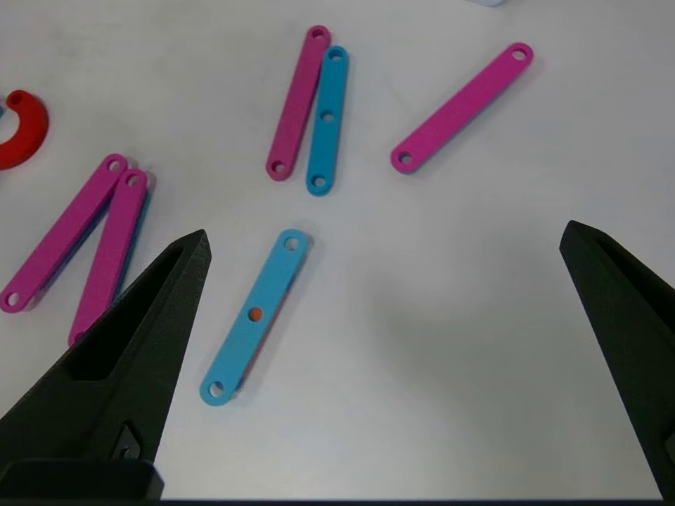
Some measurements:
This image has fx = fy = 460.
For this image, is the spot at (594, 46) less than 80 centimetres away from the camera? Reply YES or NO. YES
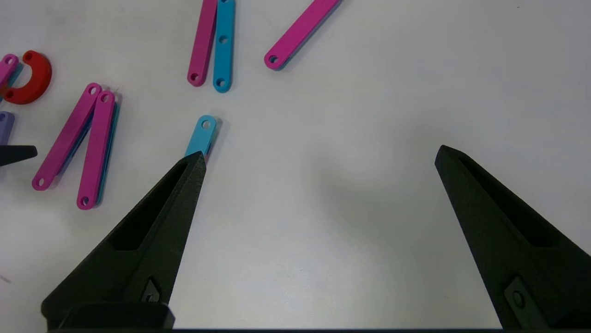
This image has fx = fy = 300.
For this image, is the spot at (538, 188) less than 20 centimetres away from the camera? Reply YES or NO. NO
